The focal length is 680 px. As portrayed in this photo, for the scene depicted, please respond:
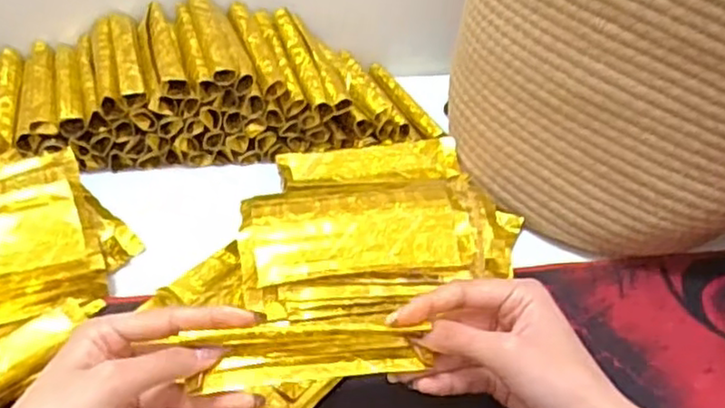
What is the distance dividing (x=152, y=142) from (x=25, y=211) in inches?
5.17

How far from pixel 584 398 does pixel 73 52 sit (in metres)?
0.503

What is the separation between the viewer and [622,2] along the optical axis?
1.373ft

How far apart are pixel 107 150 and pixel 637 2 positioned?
0.404 meters

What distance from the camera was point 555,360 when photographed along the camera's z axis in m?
0.348

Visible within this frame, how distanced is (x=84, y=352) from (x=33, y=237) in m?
0.134

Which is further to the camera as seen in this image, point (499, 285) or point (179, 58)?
point (179, 58)

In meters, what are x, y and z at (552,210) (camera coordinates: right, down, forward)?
(0.140, 0.005, 0.499)

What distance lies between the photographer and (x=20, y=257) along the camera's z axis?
42.7 cm

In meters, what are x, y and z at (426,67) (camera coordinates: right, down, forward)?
(0.077, -0.165, 0.818)

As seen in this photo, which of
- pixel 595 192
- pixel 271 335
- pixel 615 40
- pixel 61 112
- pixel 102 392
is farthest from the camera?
pixel 61 112

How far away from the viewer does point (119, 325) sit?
35.0 centimetres

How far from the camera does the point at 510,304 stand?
376 millimetres

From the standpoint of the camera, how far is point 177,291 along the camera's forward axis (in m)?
0.455

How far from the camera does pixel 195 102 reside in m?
0.532

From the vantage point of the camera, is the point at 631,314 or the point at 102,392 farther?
the point at 631,314

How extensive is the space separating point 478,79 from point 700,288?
0.740 feet

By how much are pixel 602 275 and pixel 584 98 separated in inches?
5.11

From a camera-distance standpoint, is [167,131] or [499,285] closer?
[499,285]

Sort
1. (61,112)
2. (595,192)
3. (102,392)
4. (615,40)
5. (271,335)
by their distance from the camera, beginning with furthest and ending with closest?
(61,112) > (595,192) > (615,40) > (271,335) > (102,392)

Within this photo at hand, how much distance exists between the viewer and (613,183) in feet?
1.523

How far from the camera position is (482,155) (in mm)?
543

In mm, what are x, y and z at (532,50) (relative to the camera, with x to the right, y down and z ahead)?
(121, -110, 483)
